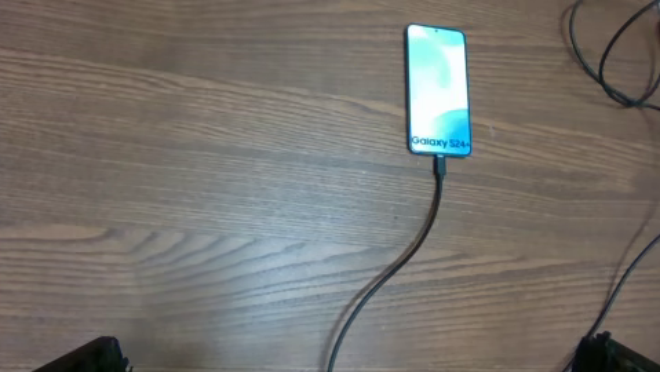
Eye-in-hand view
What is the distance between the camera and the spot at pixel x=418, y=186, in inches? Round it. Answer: approx. 19in
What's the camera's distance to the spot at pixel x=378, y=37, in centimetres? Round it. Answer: approx. 52cm
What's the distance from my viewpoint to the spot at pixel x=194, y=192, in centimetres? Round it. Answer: approx. 44cm
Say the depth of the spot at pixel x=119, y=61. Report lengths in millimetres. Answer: approx. 451mm
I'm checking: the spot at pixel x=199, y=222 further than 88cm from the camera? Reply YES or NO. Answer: NO
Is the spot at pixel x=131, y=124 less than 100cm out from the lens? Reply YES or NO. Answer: YES
